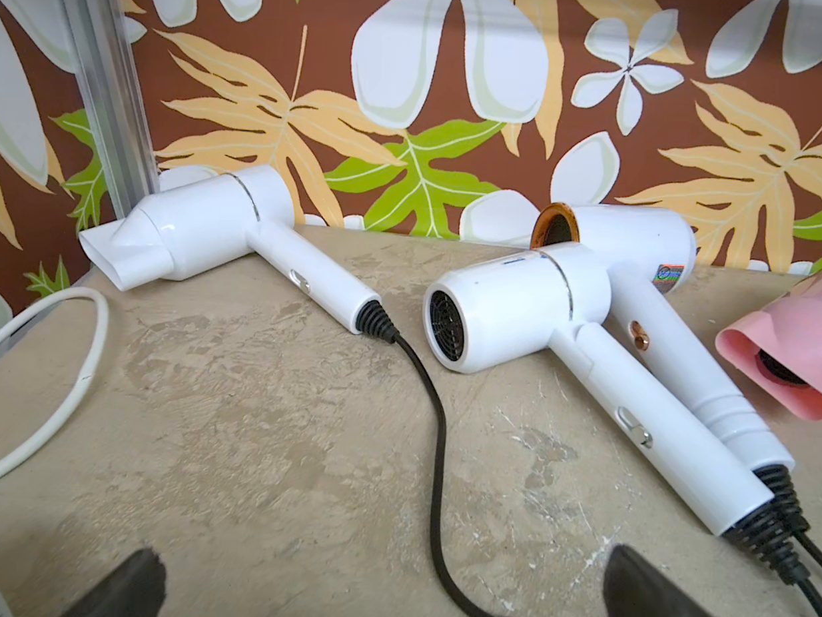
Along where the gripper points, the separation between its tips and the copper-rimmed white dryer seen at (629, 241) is 27.2 cm.
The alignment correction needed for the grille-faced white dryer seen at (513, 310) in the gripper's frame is 7.9 cm to the right and 3.2 cm down.
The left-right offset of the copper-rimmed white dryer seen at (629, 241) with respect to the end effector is 18.8 cm to the right.
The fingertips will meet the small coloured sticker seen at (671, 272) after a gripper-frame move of 22.9 cm to the right, 4.1 cm down and 27.5 cm forward.
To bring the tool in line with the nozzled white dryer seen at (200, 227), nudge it left.
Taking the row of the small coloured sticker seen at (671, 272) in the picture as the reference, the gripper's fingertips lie below it.
